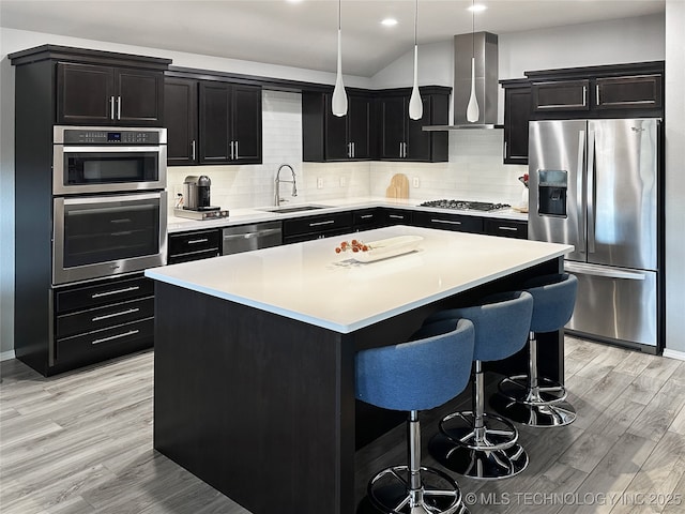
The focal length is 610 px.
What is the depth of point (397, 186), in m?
7.176
